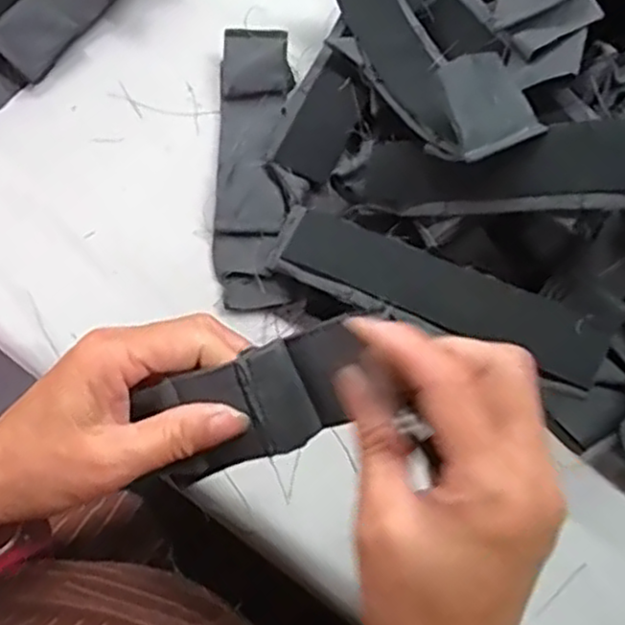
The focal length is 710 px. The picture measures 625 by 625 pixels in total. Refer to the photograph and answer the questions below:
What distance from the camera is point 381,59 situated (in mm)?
446

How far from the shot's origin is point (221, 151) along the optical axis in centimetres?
47.5

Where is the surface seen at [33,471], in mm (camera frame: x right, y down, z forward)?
(-109, 61, 277)

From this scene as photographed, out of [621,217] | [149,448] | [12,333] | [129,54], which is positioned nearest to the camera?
[149,448]

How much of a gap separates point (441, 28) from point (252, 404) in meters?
0.30

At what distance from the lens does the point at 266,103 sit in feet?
1.58

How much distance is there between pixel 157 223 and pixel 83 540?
20.4 centimetres

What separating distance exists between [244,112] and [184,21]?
0.10 meters

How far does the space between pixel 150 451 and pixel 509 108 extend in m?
0.25

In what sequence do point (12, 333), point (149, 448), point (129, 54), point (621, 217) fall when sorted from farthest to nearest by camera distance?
1. point (129, 54)
2. point (12, 333)
3. point (621, 217)
4. point (149, 448)

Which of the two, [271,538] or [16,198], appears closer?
[271,538]

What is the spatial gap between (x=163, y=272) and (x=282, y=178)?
0.10 meters

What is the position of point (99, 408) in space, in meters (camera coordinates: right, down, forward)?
(-0.086, 0.039, 0.287)

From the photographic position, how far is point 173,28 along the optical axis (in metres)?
0.51

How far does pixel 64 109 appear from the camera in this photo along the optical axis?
48.7 cm

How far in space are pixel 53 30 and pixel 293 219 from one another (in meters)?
0.22

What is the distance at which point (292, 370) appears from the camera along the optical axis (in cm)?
31.2

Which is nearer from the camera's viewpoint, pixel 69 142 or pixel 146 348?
pixel 146 348

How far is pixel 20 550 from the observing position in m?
0.41

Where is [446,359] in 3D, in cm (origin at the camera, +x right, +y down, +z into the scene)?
(4.6, 1.6, 25.5)

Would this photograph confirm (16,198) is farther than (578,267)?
Yes

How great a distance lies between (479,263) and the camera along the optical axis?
1.362ft

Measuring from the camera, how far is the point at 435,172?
1.388 ft
